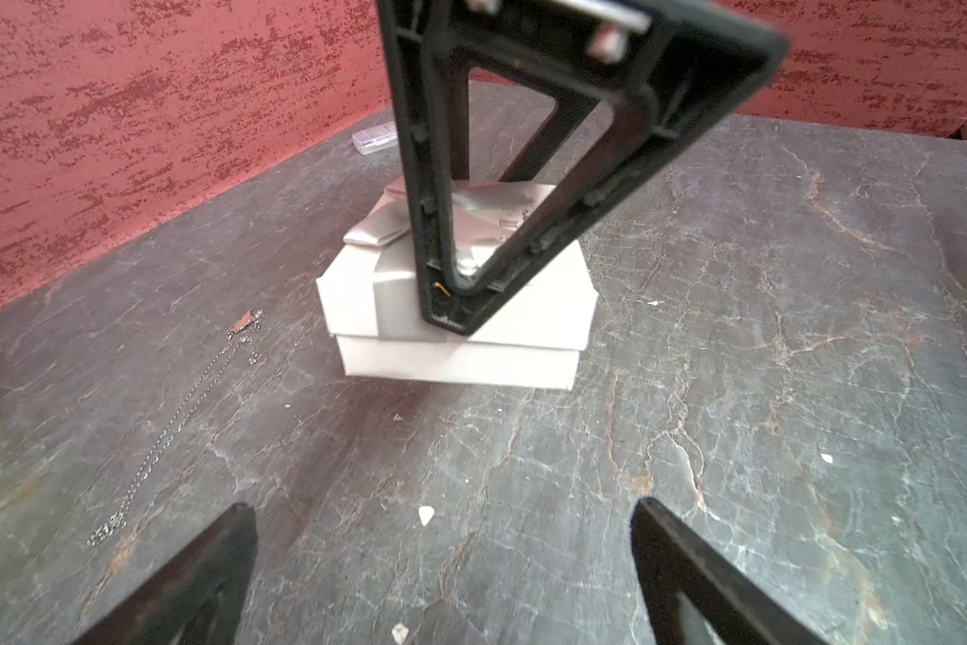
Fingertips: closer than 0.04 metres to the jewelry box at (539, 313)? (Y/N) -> N
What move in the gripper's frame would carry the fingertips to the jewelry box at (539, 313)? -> 0.025 metres right, 0.041 metres up, 0.025 metres forward
